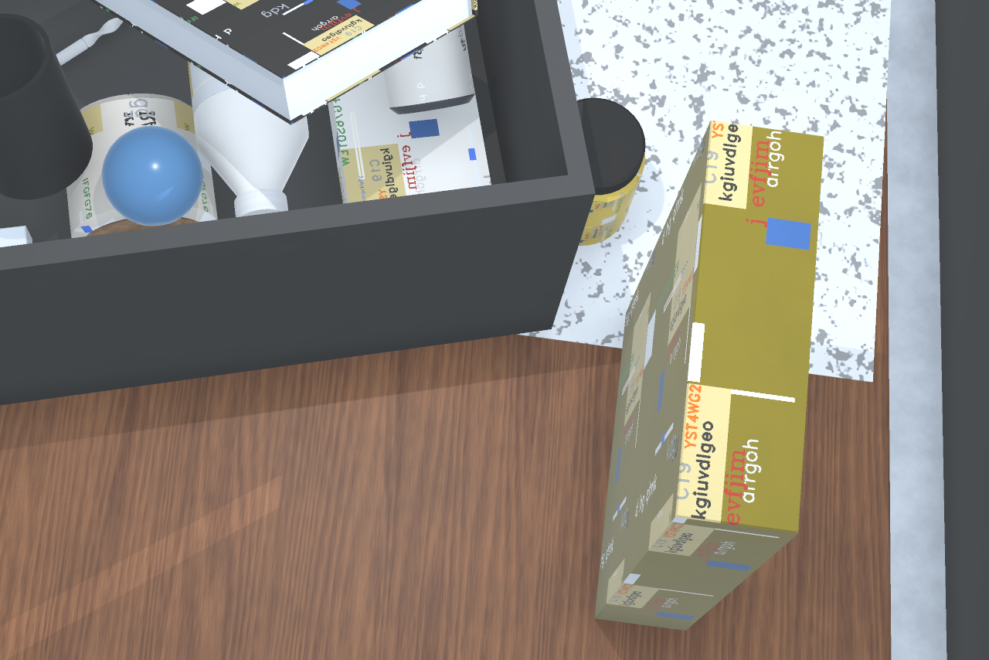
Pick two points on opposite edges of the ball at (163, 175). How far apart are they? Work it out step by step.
True size ≈ 5.5 cm
Edges: (102, 175), (202, 175)
Size in pixels = 202 − 102 = 100 px
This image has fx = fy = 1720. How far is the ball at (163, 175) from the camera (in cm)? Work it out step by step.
Depth = focal length × true size ÷ size in pixels = 1720 × 5.5 ÷ 100 = 94.6 cm
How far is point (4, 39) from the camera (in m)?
0.977
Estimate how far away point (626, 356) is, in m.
1.063
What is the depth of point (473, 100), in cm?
108.6
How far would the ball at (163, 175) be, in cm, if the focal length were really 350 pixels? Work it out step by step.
Depth = focal length × true size ÷ size in pixels = 350 × 5.5 ÷ 100 = 19.2 cm
